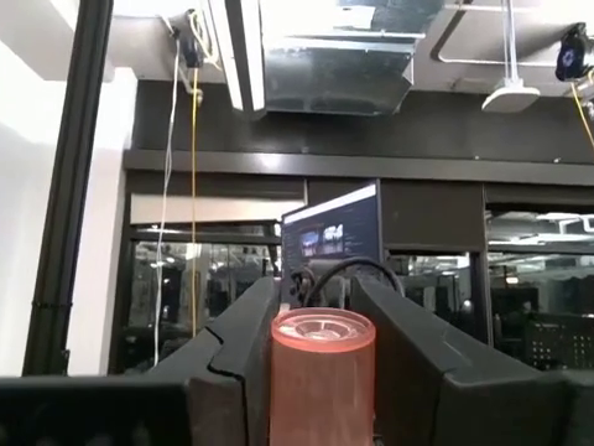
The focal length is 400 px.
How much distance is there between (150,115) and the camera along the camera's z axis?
3.610 metres

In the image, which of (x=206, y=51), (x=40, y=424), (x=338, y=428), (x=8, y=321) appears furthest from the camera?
(x=206, y=51)

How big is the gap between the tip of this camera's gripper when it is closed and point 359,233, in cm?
87.5

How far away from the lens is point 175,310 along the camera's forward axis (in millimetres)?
3399

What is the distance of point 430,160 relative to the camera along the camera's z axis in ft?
11.644

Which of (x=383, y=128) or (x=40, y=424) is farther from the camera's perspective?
(x=383, y=128)

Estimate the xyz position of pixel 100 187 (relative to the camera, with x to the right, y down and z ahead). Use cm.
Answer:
(-167.5, -30.2, 335.1)

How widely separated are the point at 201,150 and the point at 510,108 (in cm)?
241.7

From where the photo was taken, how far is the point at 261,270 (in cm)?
346.1

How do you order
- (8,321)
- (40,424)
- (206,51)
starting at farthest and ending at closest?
(206,51)
(8,321)
(40,424)

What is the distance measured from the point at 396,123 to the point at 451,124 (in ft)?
1.583

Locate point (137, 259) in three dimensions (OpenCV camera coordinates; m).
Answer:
(-1.396, 0.320, 3.465)

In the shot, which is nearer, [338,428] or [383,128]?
[338,428]

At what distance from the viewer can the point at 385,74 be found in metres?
2.998

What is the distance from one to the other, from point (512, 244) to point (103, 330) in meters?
3.530

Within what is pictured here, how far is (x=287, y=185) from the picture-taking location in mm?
3552

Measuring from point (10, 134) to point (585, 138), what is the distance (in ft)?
15.434

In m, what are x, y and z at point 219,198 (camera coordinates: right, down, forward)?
(-0.687, -0.215, 3.540)

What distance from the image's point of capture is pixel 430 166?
3540 mm

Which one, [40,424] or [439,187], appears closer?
[40,424]

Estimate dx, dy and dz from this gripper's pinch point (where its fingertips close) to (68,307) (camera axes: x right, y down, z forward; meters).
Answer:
(-0.296, 0.089, 0.385)

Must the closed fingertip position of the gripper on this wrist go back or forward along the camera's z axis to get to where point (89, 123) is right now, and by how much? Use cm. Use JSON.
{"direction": "forward", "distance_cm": 42.5}

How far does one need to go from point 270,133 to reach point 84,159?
3138 millimetres

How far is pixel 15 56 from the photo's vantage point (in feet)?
9.498

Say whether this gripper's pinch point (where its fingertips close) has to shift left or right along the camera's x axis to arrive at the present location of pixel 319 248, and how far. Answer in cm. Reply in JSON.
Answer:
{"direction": "right", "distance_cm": 5.7}

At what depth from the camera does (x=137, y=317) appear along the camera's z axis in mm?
3385

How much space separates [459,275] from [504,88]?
1850 mm
